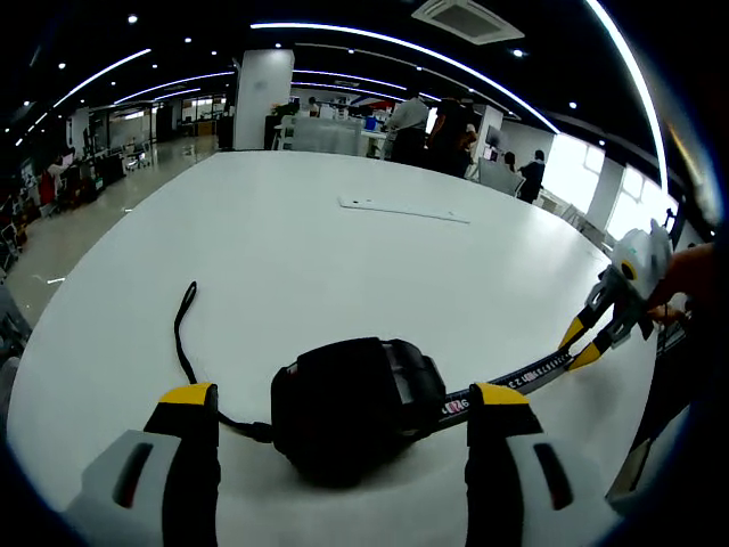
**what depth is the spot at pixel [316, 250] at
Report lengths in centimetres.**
29.3 cm

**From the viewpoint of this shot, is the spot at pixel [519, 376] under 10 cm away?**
nope

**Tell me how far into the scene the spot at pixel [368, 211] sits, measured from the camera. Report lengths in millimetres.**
426 mm

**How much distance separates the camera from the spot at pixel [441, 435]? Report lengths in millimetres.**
135 mm

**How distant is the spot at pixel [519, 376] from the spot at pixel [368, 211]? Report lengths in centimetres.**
35.6 cm

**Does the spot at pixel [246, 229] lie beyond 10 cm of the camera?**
yep

